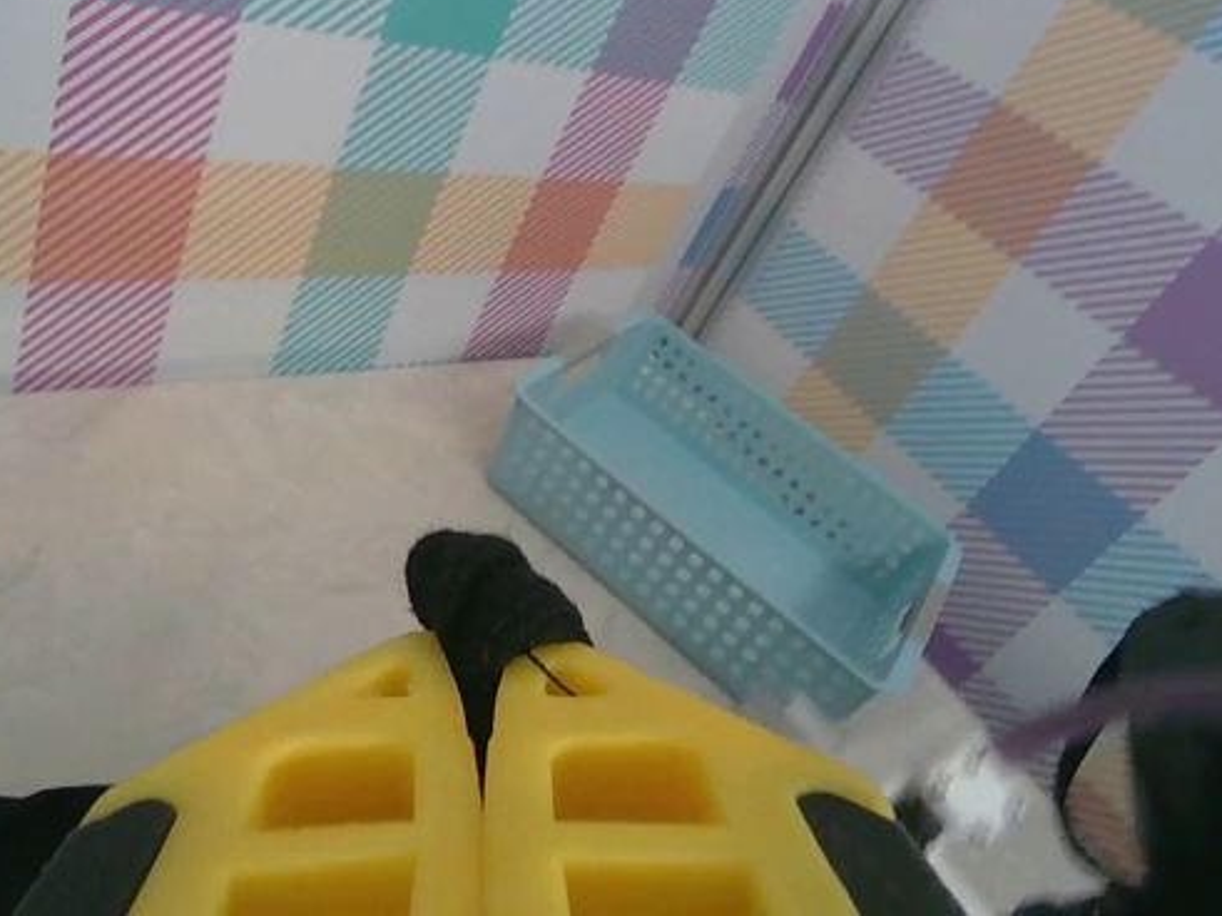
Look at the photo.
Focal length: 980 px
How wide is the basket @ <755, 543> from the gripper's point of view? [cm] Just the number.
29.2

